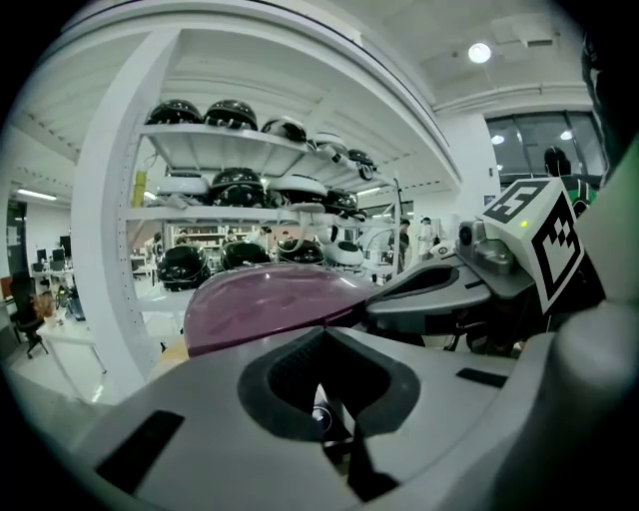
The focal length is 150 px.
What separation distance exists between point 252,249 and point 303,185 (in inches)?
18.94

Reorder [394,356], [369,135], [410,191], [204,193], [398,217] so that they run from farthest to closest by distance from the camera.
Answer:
[410,191] → [369,135] → [398,217] → [204,193] → [394,356]

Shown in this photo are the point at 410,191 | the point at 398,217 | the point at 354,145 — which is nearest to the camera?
the point at 398,217

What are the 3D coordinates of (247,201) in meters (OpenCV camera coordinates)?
(-0.364, -0.252, 0.672)

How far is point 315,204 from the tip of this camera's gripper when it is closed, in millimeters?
790

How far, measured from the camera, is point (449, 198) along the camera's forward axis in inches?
125.91

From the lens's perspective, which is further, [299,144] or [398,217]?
[398,217]

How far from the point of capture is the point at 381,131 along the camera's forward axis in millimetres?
1803

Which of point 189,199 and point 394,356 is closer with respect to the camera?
point 394,356

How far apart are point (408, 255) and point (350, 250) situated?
10.729 ft

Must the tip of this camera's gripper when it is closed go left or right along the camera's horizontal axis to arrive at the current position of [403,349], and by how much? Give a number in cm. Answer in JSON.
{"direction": "right", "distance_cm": 3.4}

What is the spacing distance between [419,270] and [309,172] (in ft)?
4.257

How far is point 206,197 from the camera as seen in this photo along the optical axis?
0.647 m

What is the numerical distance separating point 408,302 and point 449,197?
481.7 centimetres

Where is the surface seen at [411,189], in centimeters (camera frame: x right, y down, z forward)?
(277.6, -196.5, 406.0)

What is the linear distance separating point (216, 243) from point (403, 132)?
5849 millimetres

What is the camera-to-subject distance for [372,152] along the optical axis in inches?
95.39

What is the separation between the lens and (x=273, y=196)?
2.792ft

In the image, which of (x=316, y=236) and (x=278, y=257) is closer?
(x=316, y=236)

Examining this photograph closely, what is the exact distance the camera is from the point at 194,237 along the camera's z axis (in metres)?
4.116

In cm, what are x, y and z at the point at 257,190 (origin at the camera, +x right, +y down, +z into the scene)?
(-34.4, -33.3, 73.2)

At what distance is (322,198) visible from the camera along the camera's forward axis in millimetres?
880

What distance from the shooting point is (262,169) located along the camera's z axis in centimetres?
110.1

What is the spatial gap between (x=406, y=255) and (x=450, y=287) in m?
4.303

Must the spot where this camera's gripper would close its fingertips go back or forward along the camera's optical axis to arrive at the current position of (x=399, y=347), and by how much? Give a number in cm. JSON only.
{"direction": "back", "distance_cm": 4.4}

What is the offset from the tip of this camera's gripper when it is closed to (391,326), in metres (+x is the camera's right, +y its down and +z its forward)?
(0.051, 0.010, 0.004)

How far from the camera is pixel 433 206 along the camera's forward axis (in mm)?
3566
